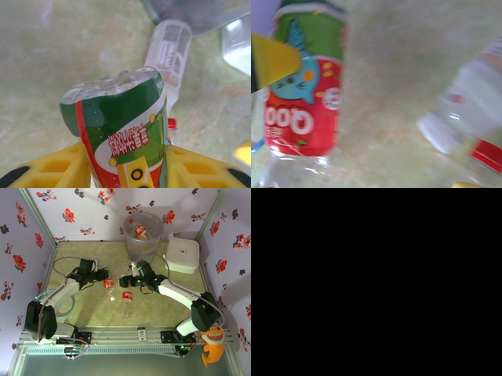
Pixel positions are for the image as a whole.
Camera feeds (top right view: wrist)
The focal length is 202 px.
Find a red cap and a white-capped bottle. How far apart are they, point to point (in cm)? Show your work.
Red cap: pixel (490, 155), depth ≈ 16.2 cm
White-capped bottle: pixel (482, 94), depth ≈ 15.6 cm
Difference across the image ≈ 5.0 cm
Depth difference = 16.2 - 15.6 = 0.6 cm
Straight-line distance = sqrt(difference across the image^2 + depth difference^2) = sqrt(5.0^2 + 0.6^2) = 5.0 cm
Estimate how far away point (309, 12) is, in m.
0.147
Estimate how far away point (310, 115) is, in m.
0.150
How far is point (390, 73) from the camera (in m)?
0.287
